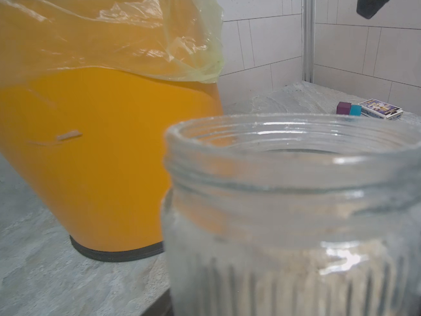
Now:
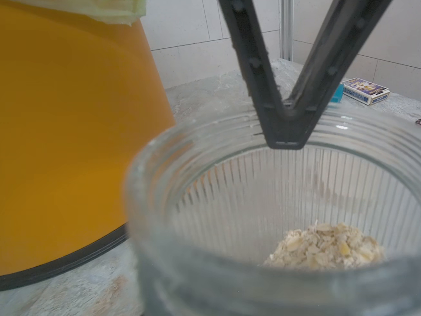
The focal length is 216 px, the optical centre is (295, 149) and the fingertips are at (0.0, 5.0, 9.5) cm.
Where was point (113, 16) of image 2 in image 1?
[209, 78]
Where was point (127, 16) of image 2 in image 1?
[215, 77]
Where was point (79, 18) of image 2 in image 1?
[192, 82]
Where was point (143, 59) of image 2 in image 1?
[217, 100]
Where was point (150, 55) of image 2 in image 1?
[219, 97]
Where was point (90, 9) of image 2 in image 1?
[199, 77]
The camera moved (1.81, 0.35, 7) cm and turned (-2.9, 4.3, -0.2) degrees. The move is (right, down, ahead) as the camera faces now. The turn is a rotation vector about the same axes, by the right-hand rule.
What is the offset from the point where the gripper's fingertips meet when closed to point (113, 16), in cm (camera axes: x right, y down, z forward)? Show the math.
Same point in image 1: (209, 78)
Lens distortion: small
Without the rotation = (209, 78) rotated by (2.9, -4.3, 0.2) degrees = (188, 63)
Parallax in x = 188 - 113 = 75 px
Pixels from centre = 188 - 295 = -107 px
Depth = (focal length × move right - pixels from centre × move ahead) / parallax = (216 × 1.81 - (-107) × 7) / 75 = (390.96 - (-749)) / 75 = 1139.96 / 75 = 15.2 cm
Right of the camera ≈ -12.8 cm
Down from the camera ≈ -8.8 cm
From the fingertips = (right, down, depth) - fingertips = (-12.8, -8.8, 15.2) - (0.0, 5.0, 9.5) = (-12.8, -13.8, 5.7) cm
Would closing now pinch that exact spot? no
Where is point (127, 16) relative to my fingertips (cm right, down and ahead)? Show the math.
Same point in image 1: (215, 77)
Lens distortion: small
Without the rotation = (215, 77) rotated by (2.9, -4.3, 0.2) degrees = (195, 62)
Parallax in x = 195 - 127 = 68 px
Pixels from centre = 195 - 295 = -100 px
Depth = (focal length × move right - pixels from centre × move ahead) / parallax = (216 × 1.81 - (-100) × 7) / 68 = (390.96 - (-700)) / 68 = 1090.96 / 68 = 16.0 cm
Right of the camera ≈ -12.4 cm
Down from the camera ≈ -9.2 cm
From the fingertips = (right, down, depth) - fingertips = (-12.4, -9.2, 16.0) - (0.0, 5.0, 9.5) = (-12.4, -14.2, 6.5) cm
Would closing now pinch that exact spot? no
